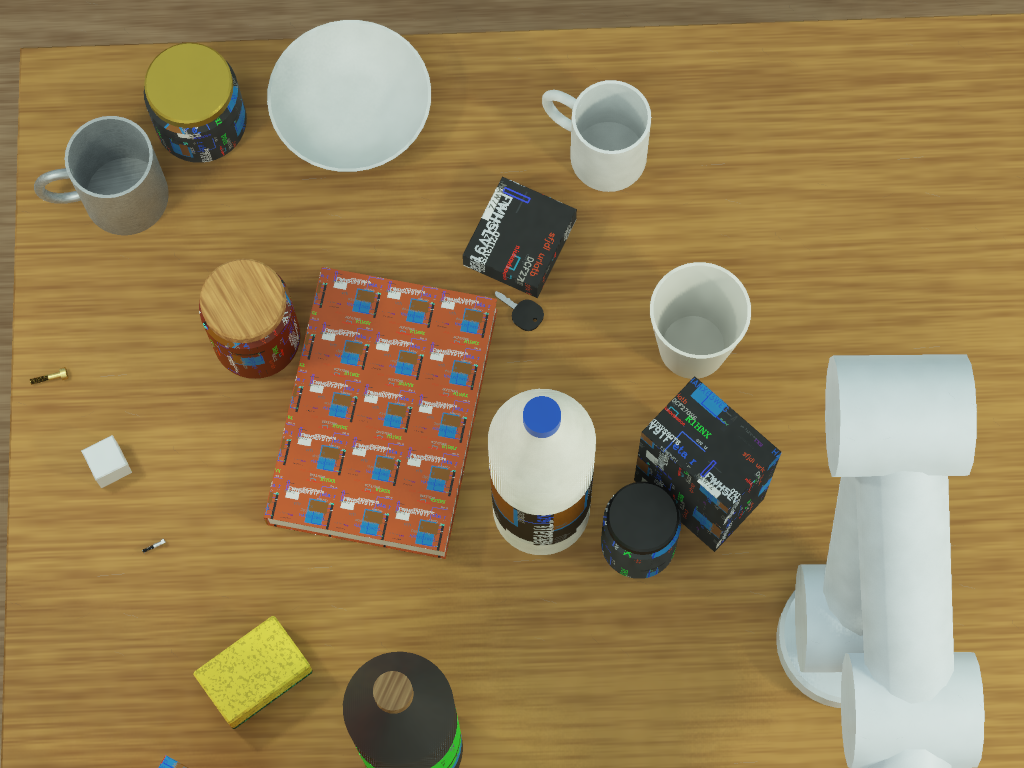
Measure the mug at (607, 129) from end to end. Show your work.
Actual size ≈ 10.1 cm
Endpoints: (587, 88), (632, 182)
Size in pixels = √((632 - 587)² + (182 - 88)²) = 104 px
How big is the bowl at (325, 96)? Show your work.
Actual size ≈ 15.3 cm
Endpoints: (267, 96), (430, 96)
Size in pixels = 430 - 267 = 163 px
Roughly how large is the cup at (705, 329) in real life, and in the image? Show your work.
Actual size ≈ 9.6 cm
Endpoints: (688, 264), (716, 369)
Size in pixels = √((716 - 688)² + (369 - 264)²) = 109 px
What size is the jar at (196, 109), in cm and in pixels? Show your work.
Actual size ≈ 11.5 cm
Endpoints: (177, 45), (211, 160)
Size in pixels = √((211 - 177)² + (160 - 45)²) = 120 px
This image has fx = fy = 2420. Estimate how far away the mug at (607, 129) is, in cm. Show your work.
Distance from the camera = focal length × actual size / size in pixels = 2420 × 10.1 / 104 = 235.0 cm
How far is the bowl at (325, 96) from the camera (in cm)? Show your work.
Distance from the camera = focal length × actual size / size in pixels = 2420 × 15.3 / 163 = 227.2 cm
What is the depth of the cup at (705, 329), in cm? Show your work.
Distance from the camera = focal length × actual size / size in pixels = 2420 × 9.6 / 109 = 213.1 cm
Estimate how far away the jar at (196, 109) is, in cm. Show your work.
Distance from the camera = focal length × actual size / size in pixels = 2420 × 11.5 / 120 = 231.9 cm
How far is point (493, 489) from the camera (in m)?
2.058
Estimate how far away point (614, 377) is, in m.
2.224
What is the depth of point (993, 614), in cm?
215.8
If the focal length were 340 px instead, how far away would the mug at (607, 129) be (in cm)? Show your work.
Distance from the camera = focal length × actual size / size in pixels = 340 × 10.1 / 104 = 33.0 cm
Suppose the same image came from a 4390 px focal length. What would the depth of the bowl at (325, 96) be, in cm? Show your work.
Distance from the camera = focal length × actual size / size in pixels = 4390 × 15.3 / 163 = 412.1 cm
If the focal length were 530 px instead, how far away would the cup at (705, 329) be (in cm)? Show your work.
Distance from the camera = focal length × actual size / size in pixels = 530 × 9.6 / 109 = 46.7 cm
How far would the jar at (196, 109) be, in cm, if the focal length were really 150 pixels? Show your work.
Distance from the camera = focal length × actual size / size in pixels = 150 × 11.5 / 120 = 14.4 cm
